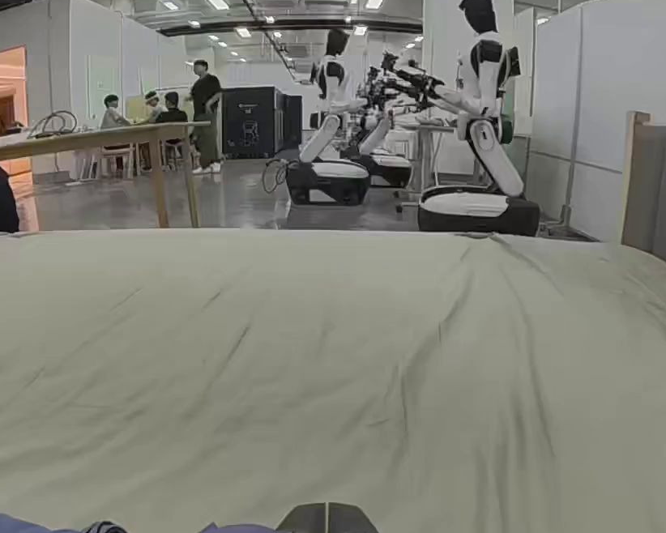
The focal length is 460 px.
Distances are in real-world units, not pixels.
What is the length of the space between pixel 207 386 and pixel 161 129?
170.6 centimetres

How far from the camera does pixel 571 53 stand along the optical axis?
2.992 m

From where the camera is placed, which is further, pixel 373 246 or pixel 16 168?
pixel 16 168

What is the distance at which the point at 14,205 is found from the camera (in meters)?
2.950

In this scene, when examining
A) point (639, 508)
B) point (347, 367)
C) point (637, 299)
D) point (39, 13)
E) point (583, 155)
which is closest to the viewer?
point (639, 508)

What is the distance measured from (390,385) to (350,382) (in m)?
0.042

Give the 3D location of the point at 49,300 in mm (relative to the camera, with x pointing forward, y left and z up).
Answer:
(678, 477, -48)

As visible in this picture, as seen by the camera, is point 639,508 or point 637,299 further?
point 637,299

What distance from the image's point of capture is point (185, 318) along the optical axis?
617 mm

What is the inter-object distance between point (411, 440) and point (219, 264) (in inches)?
23.22

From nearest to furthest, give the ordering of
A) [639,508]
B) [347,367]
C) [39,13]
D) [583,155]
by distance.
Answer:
[639,508]
[347,367]
[583,155]
[39,13]

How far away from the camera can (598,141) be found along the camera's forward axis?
9.175 ft

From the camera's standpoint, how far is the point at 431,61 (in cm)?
551.2

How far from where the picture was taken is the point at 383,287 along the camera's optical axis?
743mm

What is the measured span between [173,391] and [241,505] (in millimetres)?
179

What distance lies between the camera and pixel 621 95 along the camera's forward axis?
2507 mm

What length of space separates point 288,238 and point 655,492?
89.7cm

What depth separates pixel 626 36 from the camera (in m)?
2.351

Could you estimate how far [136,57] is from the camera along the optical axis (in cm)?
707.5

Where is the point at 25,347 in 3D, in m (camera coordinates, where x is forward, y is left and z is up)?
(0.512, 0.406, -0.097)

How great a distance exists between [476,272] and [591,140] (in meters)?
2.716

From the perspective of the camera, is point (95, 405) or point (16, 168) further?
point (16, 168)

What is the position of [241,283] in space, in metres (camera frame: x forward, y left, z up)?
(0.760, 0.152, -0.026)
